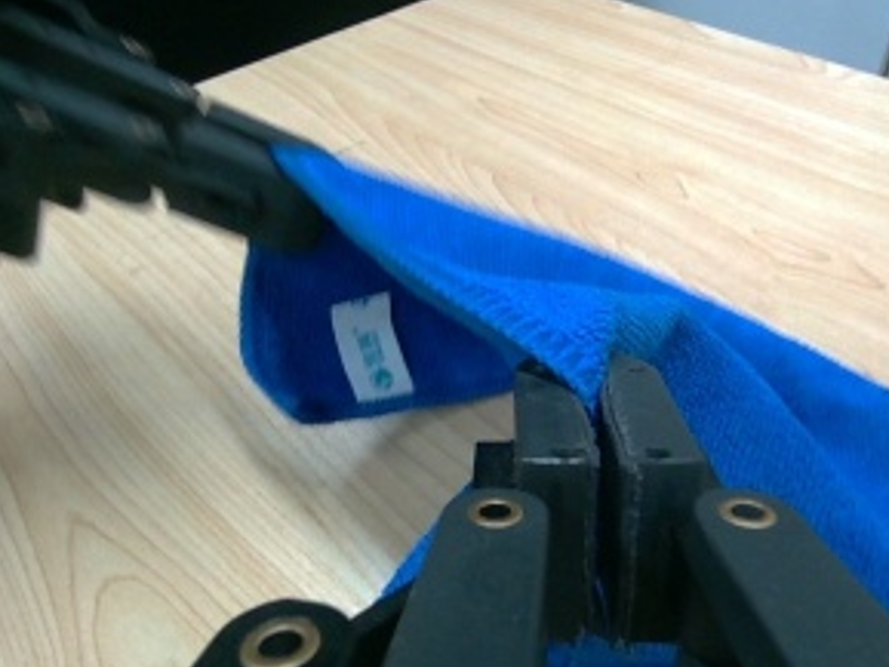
**Question:** Which half of the picture (right or left) would you mask so that the thick hem disappears?
[A] right
[B] left
**Answer:** A

**Question:** If the hand sits mid-frame, which side of it, right or left, has more room to spare because of the thick hem?
[A] right
[B] left
**Answer:** B

